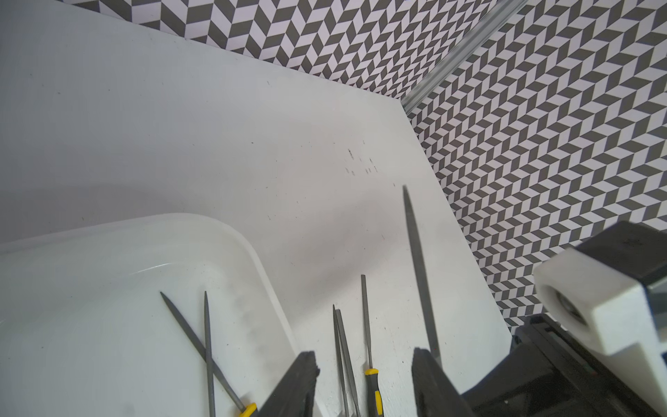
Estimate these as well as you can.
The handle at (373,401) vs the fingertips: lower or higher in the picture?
lower
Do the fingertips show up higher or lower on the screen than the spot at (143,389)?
higher
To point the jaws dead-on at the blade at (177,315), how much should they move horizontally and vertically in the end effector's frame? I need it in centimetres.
14.9 left / 7.5 down
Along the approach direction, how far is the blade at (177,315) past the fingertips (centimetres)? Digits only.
8.4
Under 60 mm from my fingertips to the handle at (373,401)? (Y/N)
Y
